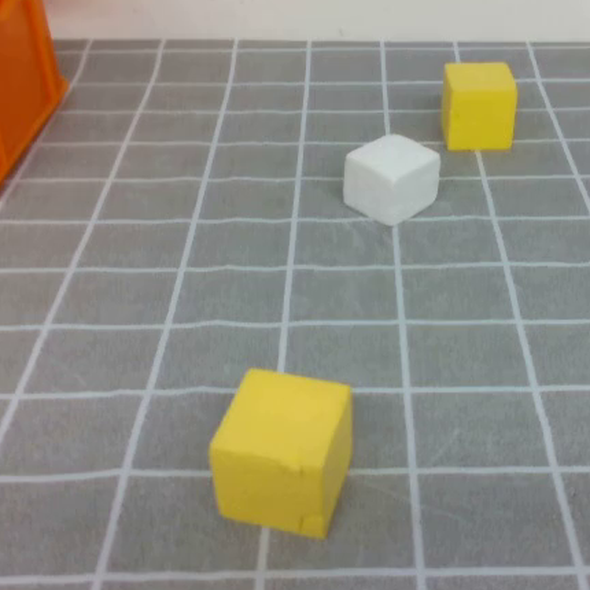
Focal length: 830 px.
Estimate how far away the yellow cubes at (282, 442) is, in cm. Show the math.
True span ≈ 4.7 cm
Endpoints: (264, 526), (297, 377)
Apparent span = √((297 − 264)² + (526 − 377)²) = 153 px
Distance from the camera = focal length × true span / apparent span = 830 × 4.7 / 153 = 25.5 cm
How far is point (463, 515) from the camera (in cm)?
26.5
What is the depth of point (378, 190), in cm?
38.4
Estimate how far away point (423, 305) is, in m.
0.346
